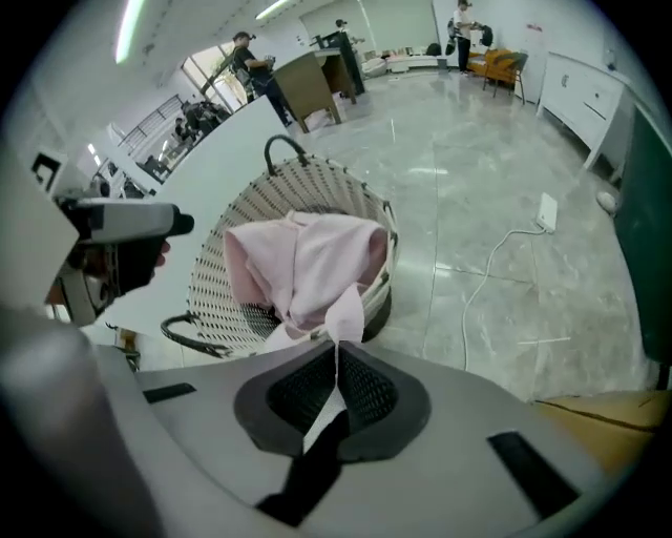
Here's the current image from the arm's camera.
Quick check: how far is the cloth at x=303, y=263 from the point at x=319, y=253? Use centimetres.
3.5 centimetres
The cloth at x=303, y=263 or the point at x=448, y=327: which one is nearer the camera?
the cloth at x=303, y=263
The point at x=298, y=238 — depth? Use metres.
0.231 metres
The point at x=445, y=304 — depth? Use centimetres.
43.8 centimetres
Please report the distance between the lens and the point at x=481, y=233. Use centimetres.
47.3 centimetres
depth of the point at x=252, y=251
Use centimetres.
19.5 centimetres
